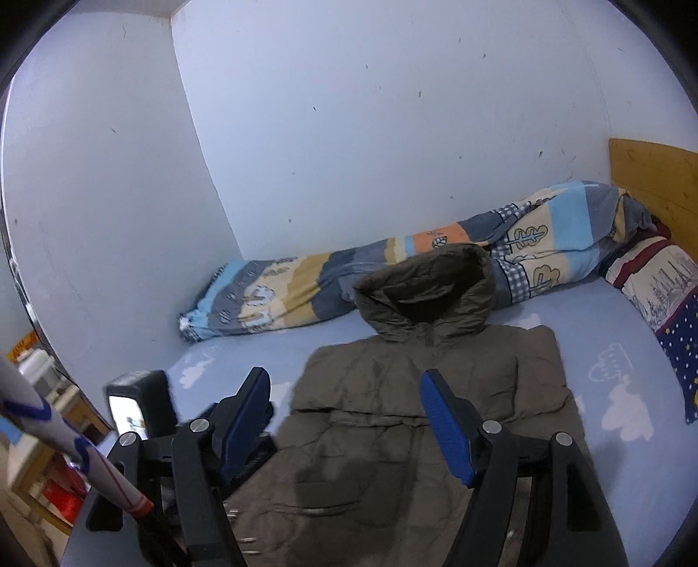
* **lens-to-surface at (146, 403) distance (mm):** 129
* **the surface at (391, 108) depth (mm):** 848
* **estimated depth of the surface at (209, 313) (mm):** 906
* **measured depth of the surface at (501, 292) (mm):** 581
